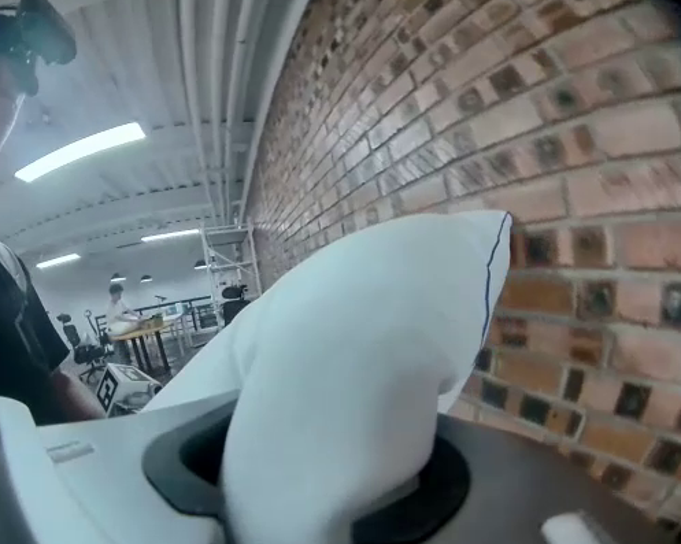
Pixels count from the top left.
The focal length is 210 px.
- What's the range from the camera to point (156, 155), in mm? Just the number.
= 1518
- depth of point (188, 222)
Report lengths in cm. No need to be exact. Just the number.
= 340
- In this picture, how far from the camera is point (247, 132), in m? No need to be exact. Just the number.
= 1.90
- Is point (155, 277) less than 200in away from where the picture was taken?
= Yep
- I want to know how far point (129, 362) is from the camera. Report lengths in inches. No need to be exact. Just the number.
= 84
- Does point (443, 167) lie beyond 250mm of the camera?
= Yep
